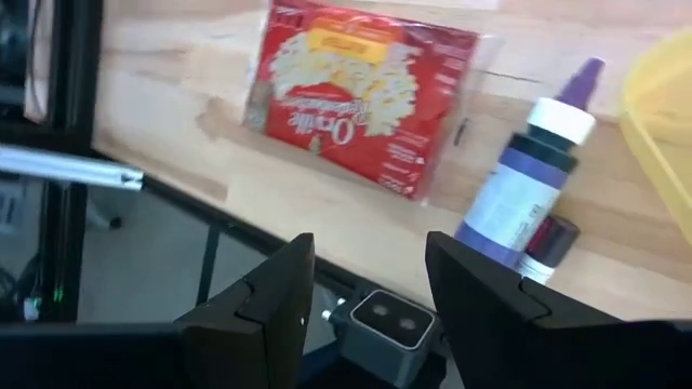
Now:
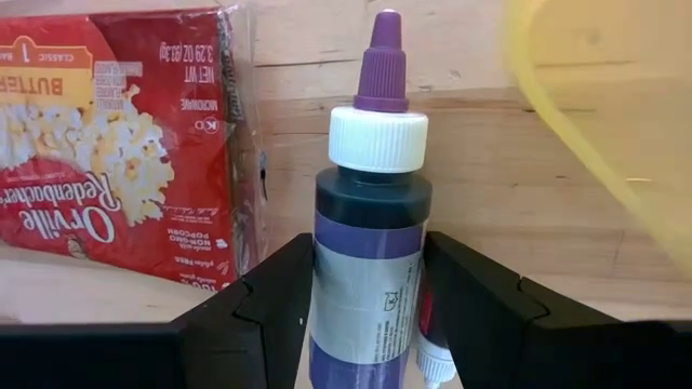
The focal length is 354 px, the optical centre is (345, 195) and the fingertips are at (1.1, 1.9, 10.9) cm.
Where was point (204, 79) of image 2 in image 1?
[456, 67]
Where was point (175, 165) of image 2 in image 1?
[417, 107]
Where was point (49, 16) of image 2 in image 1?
[373, 13]
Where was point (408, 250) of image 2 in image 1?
[556, 186]
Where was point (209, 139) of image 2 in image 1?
[443, 99]
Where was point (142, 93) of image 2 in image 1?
[414, 64]
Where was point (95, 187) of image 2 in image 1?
[357, 108]
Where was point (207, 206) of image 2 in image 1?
[423, 136]
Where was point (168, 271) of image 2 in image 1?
[371, 171]
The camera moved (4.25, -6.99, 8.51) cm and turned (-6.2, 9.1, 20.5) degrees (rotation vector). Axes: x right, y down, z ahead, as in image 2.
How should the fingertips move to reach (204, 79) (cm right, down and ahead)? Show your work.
Same point in image 1: (456, 67)
Lens distortion: small
With the camera's turn undone = (456, 67) rotated by (6.2, -9.1, -20.5) degrees = (343, 4)
Shift in x = 343 - 204 = 139 px
Pixels from centre = 343 - 345 = -2 px
Depth = (focal length · move right - pixels from centre · move ahead) / shift = (354 · 4.25 - (-2) · 8.51) / 139 = (1504.5 - (-17.02)) / 139 = 1521.52 / 139 = 10.9 cm
Right of the camera = (x - centre x) · depth / focal length = (204 - 345) · 10.9 / 354 = -4.3 cm
Down from the camera = (y - centre y) · depth / focal length = (79 - 195) · 10.9 / 354 = -3.6 cm
Offset = (right, down, depth) - fingertips = (-4.3, -3.6, 10.9) - (1.1, 1.9, 10.9) = (-5.4, -5.5, 0.0) cm
If I closed now, would that point be between the fingertips? no
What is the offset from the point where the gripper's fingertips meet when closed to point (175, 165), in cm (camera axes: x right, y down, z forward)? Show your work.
Same point in image 1: (417, 107)
Lens distortion: small
With the camera's turn undone = (417, 107) rotated by (6.2, -9.1, -20.5) degrees = (320, 57)
Shift in x = 320 - 175 = 145 px
Pixels from centre = 320 - 345 = -25 px
Depth = (focal length · move right - pixels from centre · move ahead) / shift = (354 · 4.25 - (-25) · 8.51) / 145 = (1504.5 - (-212.75)) / 145 = 1717.25 / 145 = 11.8 cm
Right of the camera = (x - centre x) · depth / focal length = (175 - 345) · 11.8 / 354 = -5.7 cm
Down from the camera = (y - centre y) · depth / focal length = (165 - 195) · 11.8 / 354 = -1.0 cm
Offset = (right, down, depth) - fingertips = (-5.7, -1.0, 11.8) - (1.1, 1.9, 10.9) = (-6.8, -2.9, 0.9) cm
If I closed now, would that point be between the fingertips? no
